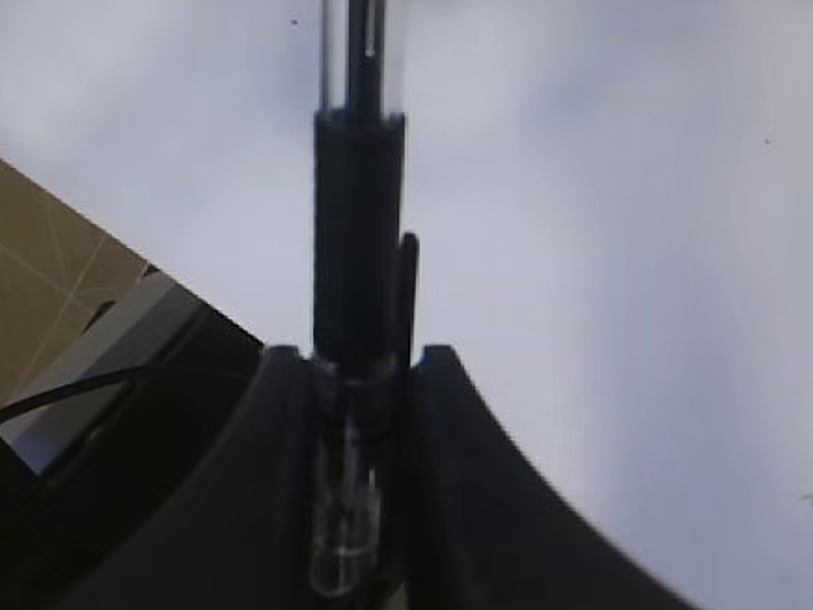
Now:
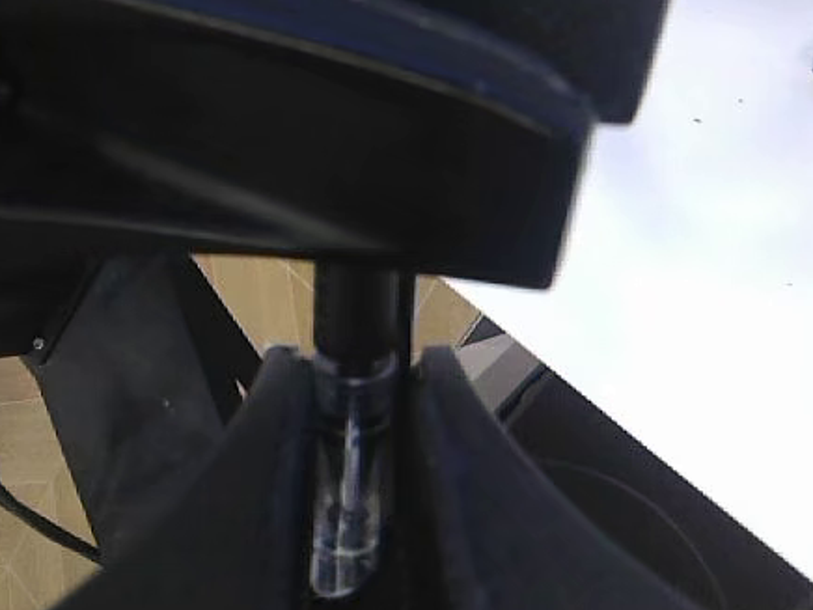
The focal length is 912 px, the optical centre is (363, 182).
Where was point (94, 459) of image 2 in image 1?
out of view
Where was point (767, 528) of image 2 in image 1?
hidden
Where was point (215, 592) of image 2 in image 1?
on the gripper
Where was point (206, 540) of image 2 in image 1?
on the gripper
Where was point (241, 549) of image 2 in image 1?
on the gripper
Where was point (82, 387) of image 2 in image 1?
out of view
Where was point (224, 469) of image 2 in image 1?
on the gripper
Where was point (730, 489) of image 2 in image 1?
hidden
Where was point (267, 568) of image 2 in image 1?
on the gripper
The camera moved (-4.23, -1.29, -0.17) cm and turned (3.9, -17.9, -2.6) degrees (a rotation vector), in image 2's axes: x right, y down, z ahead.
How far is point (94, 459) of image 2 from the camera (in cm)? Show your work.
Match in image 1: out of view, so can't triangulate
Depth ≈ 52.0 cm
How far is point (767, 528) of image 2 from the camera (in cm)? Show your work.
Match in image 1: hidden, so can't triangulate
Depth ≈ 34.0 cm
